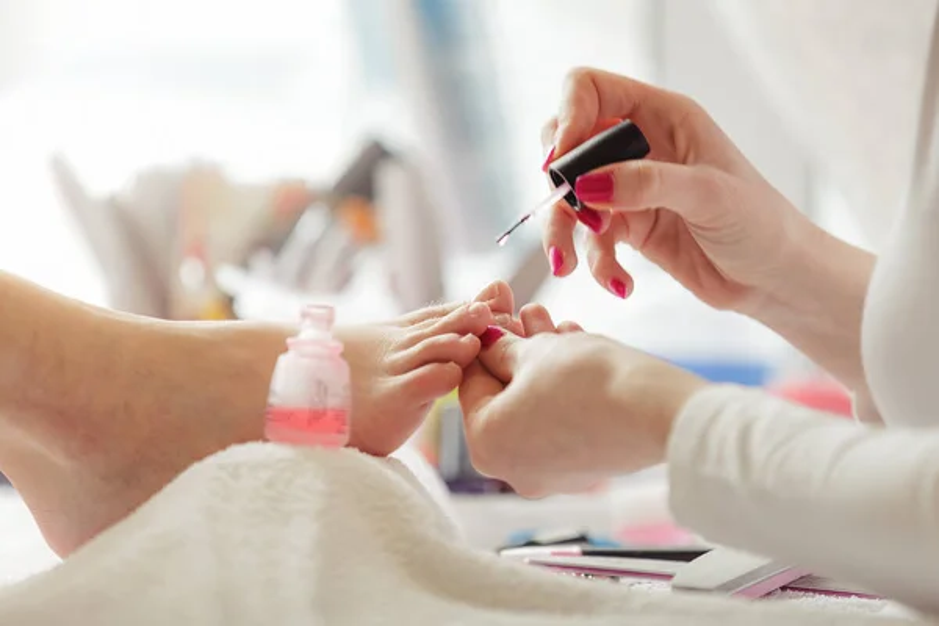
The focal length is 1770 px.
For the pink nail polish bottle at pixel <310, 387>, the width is 0.027 metres.
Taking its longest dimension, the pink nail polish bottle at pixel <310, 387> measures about 0.049 metres.
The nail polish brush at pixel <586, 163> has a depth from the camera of 0.688 metres.
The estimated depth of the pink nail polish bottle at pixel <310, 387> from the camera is 0.617 metres.
